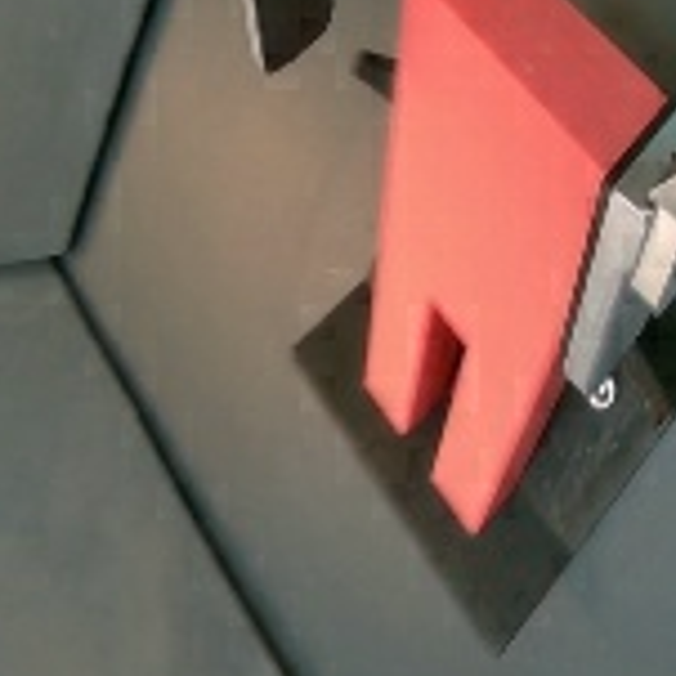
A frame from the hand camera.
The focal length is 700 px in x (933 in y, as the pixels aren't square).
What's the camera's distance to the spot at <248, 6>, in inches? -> 6.0 inches
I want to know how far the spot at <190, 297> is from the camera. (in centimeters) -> 37.9 centimeters
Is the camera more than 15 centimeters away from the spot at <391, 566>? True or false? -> true
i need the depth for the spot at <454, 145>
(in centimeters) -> 16.8 centimeters
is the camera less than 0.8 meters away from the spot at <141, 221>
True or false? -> true
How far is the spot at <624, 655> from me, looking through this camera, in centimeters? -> 25.6 centimeters
